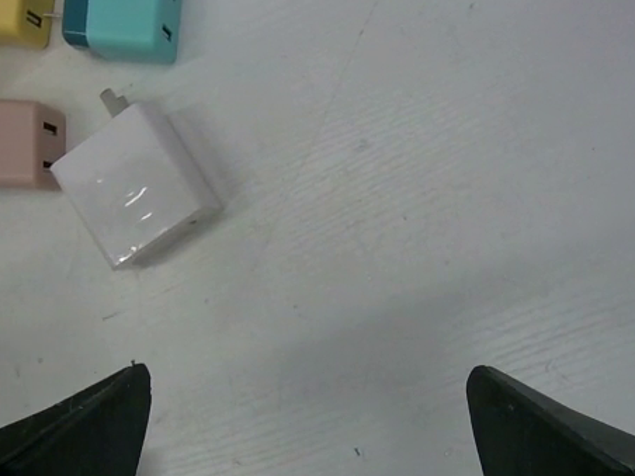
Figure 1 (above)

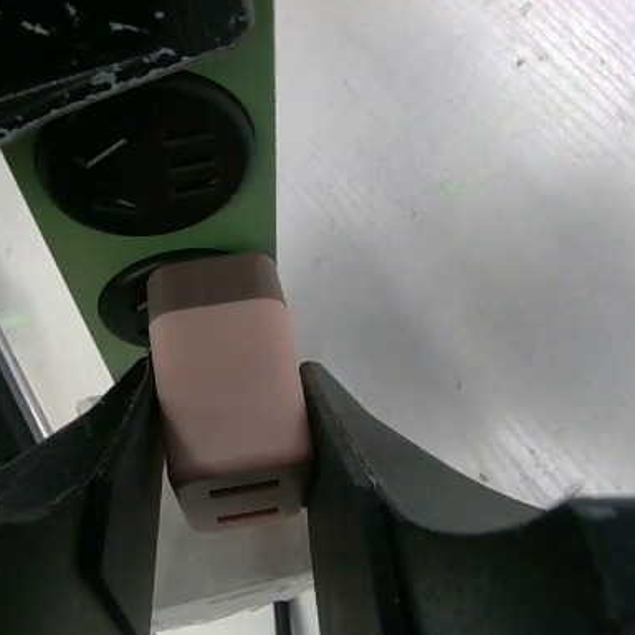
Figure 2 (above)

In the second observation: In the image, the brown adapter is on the left.
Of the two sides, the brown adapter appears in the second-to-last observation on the left.
